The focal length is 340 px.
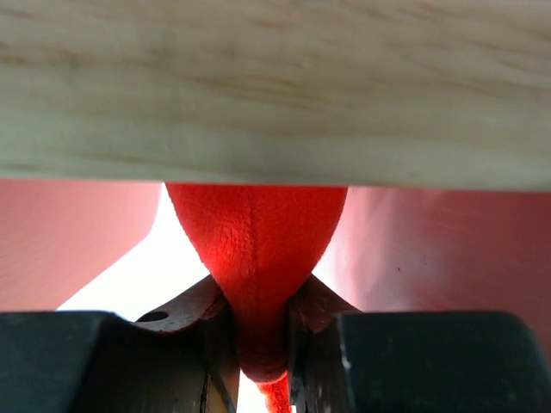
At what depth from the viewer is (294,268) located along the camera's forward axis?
0.085 meters

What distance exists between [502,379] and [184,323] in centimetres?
5.3

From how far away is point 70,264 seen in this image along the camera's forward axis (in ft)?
0.678

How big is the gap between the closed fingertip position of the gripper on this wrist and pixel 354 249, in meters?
0.045

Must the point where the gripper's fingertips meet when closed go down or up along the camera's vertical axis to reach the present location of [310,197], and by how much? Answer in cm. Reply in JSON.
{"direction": "up", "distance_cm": 2.2}

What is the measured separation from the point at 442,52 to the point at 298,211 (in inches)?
1.68

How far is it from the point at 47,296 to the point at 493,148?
0.697 ft

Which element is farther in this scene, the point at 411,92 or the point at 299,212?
the point at 299,212

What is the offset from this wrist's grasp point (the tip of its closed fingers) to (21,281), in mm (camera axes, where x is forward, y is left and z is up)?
(12, 117, -16)

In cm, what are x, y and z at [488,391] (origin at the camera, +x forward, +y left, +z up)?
(2.9, -1.8, -1.6)

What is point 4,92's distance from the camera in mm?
38

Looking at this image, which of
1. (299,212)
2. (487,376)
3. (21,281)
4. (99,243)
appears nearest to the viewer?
(487,376)

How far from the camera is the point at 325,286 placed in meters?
0.095

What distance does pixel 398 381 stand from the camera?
0.098 ft

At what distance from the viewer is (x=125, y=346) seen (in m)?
0.040

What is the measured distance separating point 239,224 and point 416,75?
4.7cm

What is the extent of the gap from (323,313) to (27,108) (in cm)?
6.3

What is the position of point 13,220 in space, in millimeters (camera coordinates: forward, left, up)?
(153, 120, -5)

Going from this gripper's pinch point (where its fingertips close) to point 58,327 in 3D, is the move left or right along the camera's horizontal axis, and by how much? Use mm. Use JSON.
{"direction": "left", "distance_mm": 17}

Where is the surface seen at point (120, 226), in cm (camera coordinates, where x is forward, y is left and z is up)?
(29.2, 13.6, -1.5)

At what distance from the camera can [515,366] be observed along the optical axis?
31mm

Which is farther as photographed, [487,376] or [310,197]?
[310,197]

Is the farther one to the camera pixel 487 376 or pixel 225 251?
pixel 225 251

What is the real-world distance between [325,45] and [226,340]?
74 mm

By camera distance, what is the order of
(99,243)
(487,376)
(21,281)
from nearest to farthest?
1. (487,376)
2. (21,281)
3. (99,243)

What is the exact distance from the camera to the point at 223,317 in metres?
0.085

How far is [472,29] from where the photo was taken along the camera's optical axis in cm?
4.6
